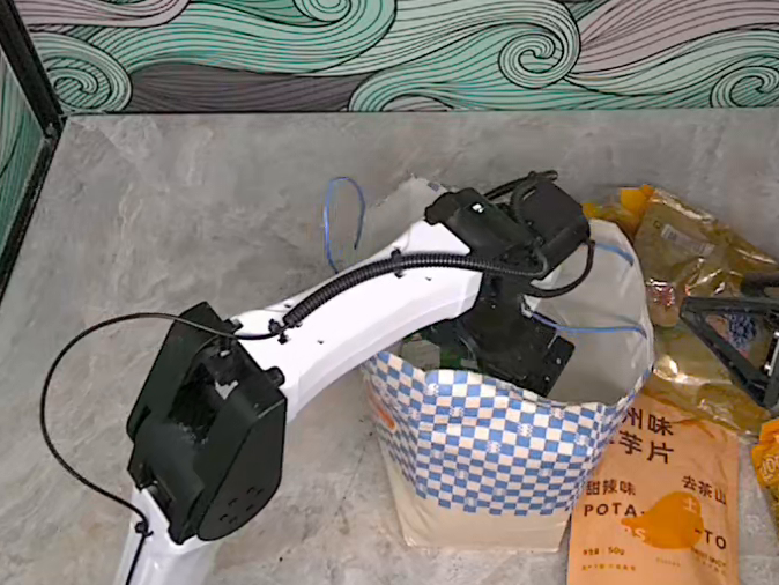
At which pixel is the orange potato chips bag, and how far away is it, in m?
(663, 473), 0.866 m
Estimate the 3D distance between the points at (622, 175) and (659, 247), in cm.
21.8
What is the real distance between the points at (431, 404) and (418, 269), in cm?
16.1
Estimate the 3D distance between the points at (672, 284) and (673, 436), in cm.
16.5
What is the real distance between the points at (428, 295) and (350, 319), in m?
0.06
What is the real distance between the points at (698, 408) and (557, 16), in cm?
56.2
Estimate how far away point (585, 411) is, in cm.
66.9
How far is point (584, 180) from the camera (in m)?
1.18
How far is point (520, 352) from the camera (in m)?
0.76
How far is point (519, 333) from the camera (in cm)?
75.0
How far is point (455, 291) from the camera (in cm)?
59.8
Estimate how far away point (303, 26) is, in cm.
118.5
